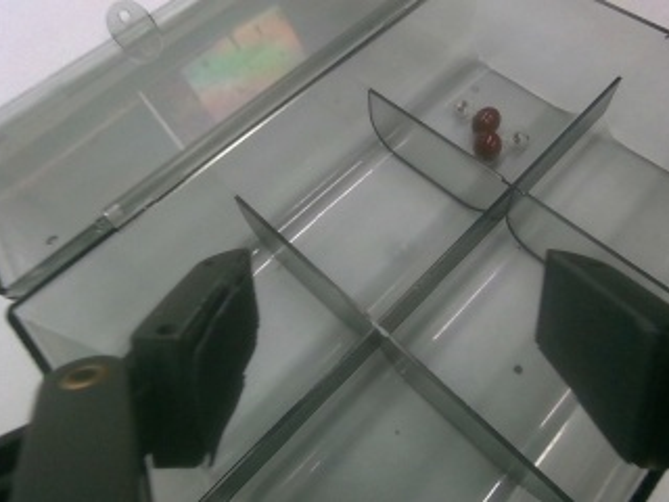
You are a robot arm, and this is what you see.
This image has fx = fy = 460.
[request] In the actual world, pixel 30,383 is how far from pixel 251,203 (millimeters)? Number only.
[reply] 90
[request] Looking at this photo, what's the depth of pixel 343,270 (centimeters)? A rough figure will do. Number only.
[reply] 15
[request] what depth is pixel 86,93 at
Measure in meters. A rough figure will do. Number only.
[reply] 0.20
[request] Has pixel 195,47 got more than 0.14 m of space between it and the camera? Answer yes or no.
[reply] yes
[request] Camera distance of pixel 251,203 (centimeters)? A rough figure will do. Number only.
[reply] 16
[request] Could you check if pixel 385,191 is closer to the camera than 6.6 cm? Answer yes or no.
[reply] no
